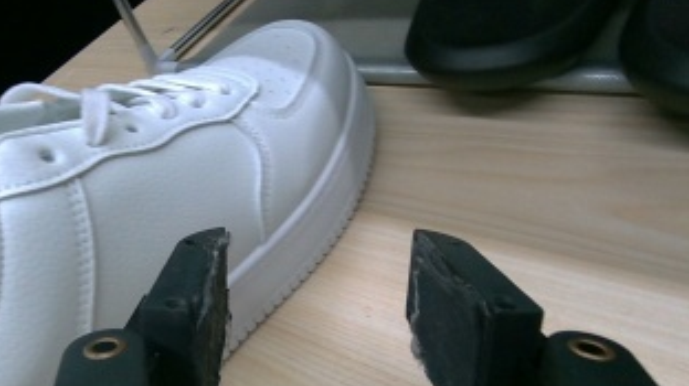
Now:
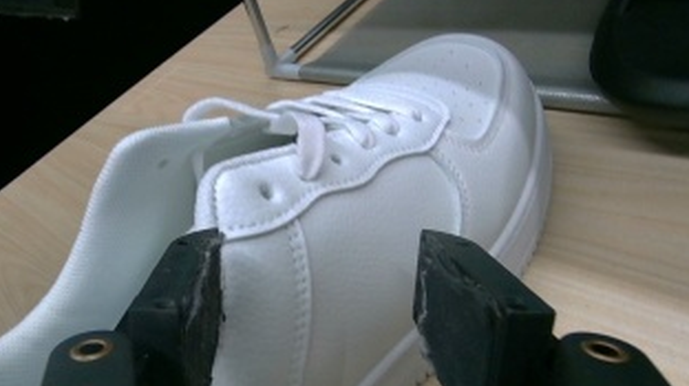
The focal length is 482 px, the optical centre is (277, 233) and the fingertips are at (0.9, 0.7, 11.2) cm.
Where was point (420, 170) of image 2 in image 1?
[222, 136]
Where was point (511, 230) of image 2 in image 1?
[320, 187]
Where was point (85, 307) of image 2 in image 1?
out of view
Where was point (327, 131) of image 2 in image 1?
[129, 105]
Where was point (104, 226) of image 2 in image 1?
out of view
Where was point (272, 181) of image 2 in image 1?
[55, 147]
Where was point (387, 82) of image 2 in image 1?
[214, 65]
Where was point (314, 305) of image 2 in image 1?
[99, 253]
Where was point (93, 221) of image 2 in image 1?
out of view
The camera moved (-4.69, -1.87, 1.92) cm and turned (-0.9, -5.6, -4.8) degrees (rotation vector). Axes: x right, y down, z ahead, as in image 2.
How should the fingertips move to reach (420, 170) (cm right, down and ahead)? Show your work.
In image 1: (222, 136)
Lens distortion: small
Without the rotation = (222, 136) rotated by (0.9, 5.6, 4.8) degrees = (278, 126)
Parallax in x = 278 - 420 = -142 px
Pixels from centre = 278 - 277 = 1 px
Depth = (focal length × move right - pixels from centre × move ahead) / parallax = (482 × (-4.69) - 1 × 1.92) / (-142) = (-2260.58 - 1.92) / (-142) = -2262.5 / (-142) = 15.9 cm
Right of the camera = (x - centre x) × depth / focal length = (420 - 277) × 15.9 / 482 = 4.7 cm
Down from the camera = (y - centre y) × depth / focal length = (170 - 233) × 15.9 / 482 = -2.1 cm
From the fingertips = (right, down, depth) - fingertips = (4.7, -2.1, 15.9) - (0.9, 0.7, 11.2) = (3.8, -2.8, 4.7) cm
Between the fingers? no
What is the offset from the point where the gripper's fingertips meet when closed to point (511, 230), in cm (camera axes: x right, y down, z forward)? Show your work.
In image 1: (320, 187)
Lens distortion: small
Without the rotation = (320, 187) rotated by (0.9, 5.6, 4.8) degrees = (372, 184)
Parallax in x = 372 - 511 = -139 px
Pixels from centre = 372 - 277 = 95 px
Depth = (focal length × move right - pixels from centre × move ahead) / parallax = (482 × (-4.69) - 95 × 1.92) / (-139) = (-2260.58 - 182.4) / (-139) = -2442.98 / (-139) = 17.6 cm
Right of the camera = (x - centre x) × depth / focal length = (511 - 277) × 17.6 / 482 = 8.5 cm
Down from the camera = (y - centre y) × depth / focal length = (230 - 233) × 17.6 / 482 = -0.1 cm
From the fingertips = (right, down, depth) - fingertips = (8.5, -0.1, 17.6) - (0.9, 0.7, 11.2) = (7.6, -0.8, 6.4) cm
Between the fingers? no
